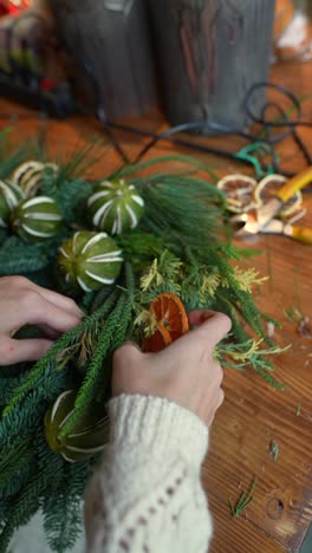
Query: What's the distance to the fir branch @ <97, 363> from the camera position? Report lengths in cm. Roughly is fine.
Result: 59 cm
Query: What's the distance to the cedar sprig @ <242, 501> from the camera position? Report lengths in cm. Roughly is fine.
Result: 61 cm
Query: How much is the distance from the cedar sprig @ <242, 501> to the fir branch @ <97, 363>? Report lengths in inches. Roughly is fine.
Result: 7 in
